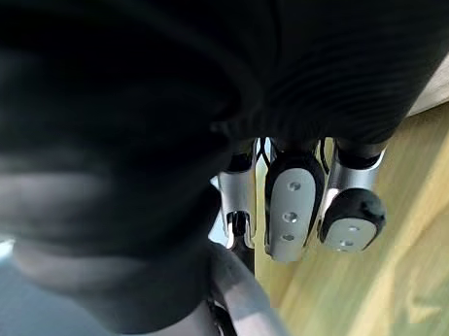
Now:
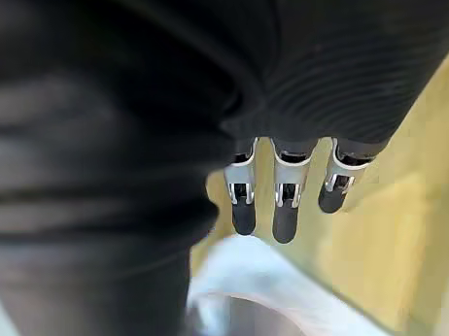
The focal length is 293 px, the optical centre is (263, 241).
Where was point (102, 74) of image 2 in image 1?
on the gripper
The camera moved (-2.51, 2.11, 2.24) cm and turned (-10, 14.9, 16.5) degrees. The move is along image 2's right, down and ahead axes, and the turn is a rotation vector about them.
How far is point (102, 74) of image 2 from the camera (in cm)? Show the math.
Match in image 1: it moves with the camera, so can't triangulate
Depth ~ 3.5 cm
